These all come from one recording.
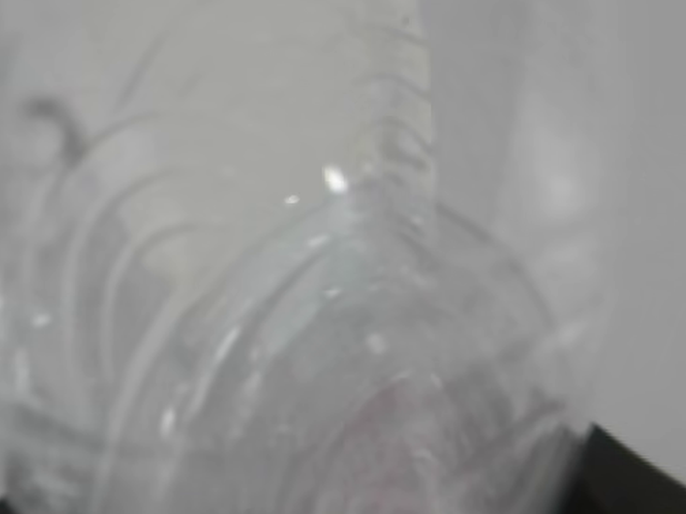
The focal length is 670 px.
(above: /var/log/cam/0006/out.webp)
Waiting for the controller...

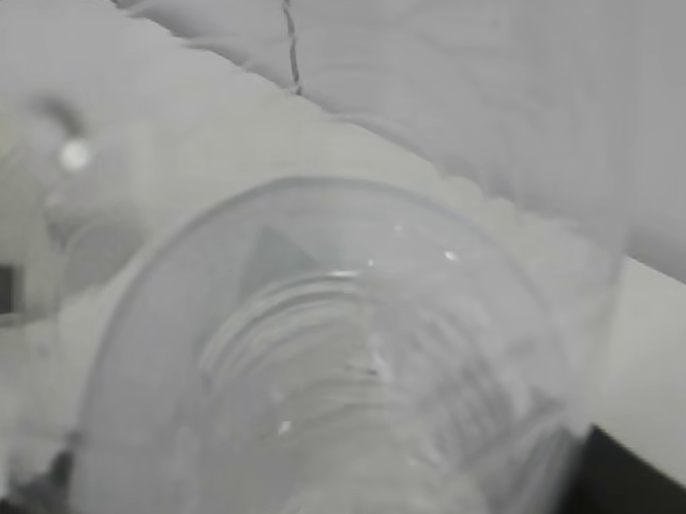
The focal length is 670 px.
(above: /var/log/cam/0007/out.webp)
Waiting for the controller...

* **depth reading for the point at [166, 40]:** 612 mm.
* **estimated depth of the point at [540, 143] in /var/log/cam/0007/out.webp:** 355 mm.
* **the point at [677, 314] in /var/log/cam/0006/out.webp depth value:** 300 mm.
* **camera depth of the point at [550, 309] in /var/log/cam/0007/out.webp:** 309 mm.
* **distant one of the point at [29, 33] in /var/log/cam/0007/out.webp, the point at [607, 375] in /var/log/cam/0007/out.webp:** The point at [29, 33] in /var/log/cam/0007/out.webp.
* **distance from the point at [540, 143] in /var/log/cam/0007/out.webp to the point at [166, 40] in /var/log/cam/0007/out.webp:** 395 mm.
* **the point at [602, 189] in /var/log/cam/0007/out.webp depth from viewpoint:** 340 mm.
